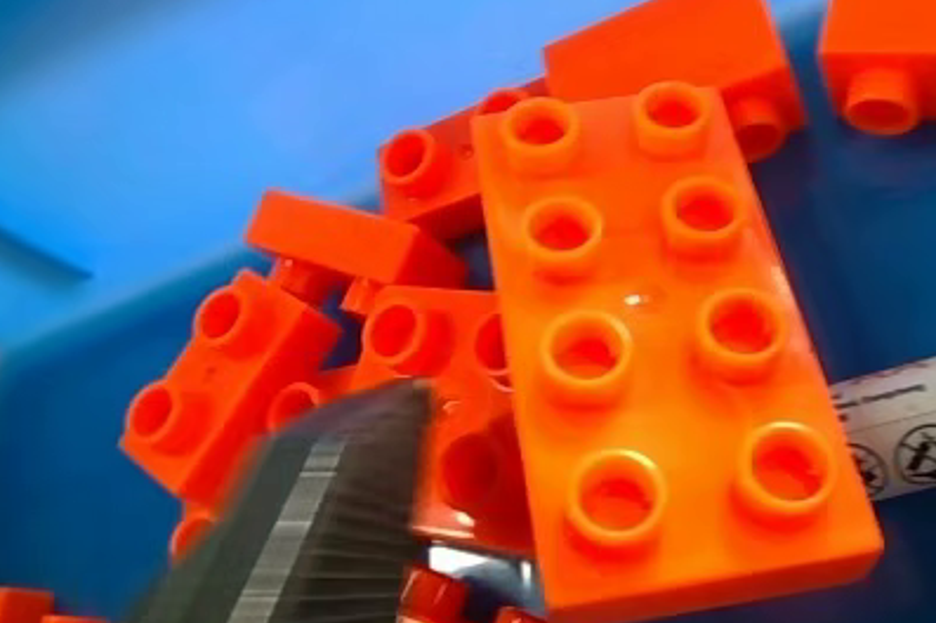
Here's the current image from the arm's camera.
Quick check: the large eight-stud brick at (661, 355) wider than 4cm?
no
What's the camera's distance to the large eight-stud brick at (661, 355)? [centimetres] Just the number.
9.0
